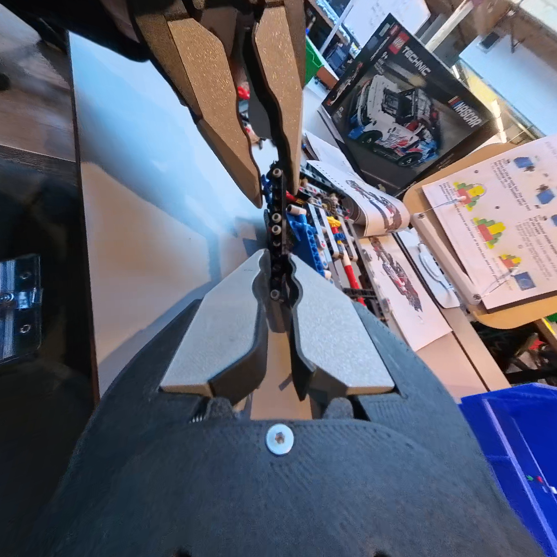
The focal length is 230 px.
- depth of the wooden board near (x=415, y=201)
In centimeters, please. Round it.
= 52
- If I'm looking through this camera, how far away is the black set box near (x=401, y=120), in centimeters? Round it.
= 61
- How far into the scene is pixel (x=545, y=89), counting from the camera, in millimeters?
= 4709
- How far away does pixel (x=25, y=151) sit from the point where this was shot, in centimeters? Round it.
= 81
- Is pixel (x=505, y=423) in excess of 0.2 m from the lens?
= Yes.
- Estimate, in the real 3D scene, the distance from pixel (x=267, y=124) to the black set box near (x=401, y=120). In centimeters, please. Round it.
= 62
